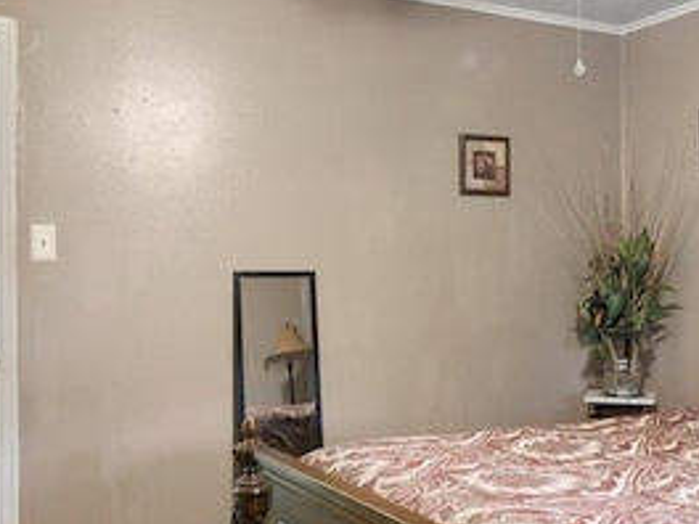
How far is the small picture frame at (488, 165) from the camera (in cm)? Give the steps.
Edge pixels: (485, 134), (485, 196)
Physical span ≈ 28.1 cm
Span in the image = 196 − 134 = 62 px
Focal length ≈ 910 px
Depth = focal length × physical span ÷ span in the image = 910 × 28.1 ÷ 62 = 412.4 cm
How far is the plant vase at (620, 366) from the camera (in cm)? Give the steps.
Edge pixels: (623, 333), (623, 398)
Physical span ≈ 30.0 cm
Span in the image = 398 − 333 = 65 px
Depth = focal length × physical span ÷ span in the image = 910 × 30.0 ÷ 65 = 420.0 cm
